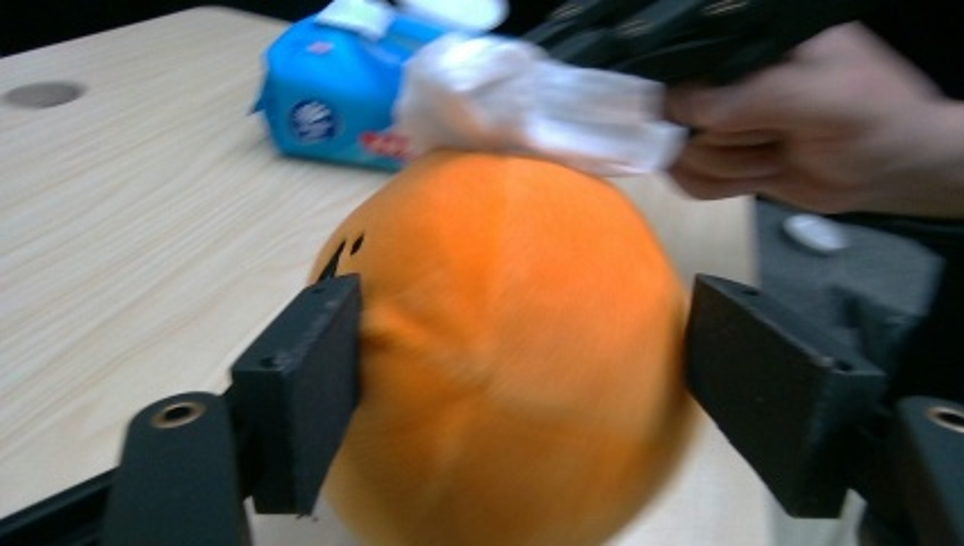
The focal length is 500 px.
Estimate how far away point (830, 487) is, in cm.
7.1
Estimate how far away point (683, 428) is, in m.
0.10
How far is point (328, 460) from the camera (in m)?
0.08
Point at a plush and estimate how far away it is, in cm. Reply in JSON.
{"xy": [517, 437], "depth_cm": 8.2}
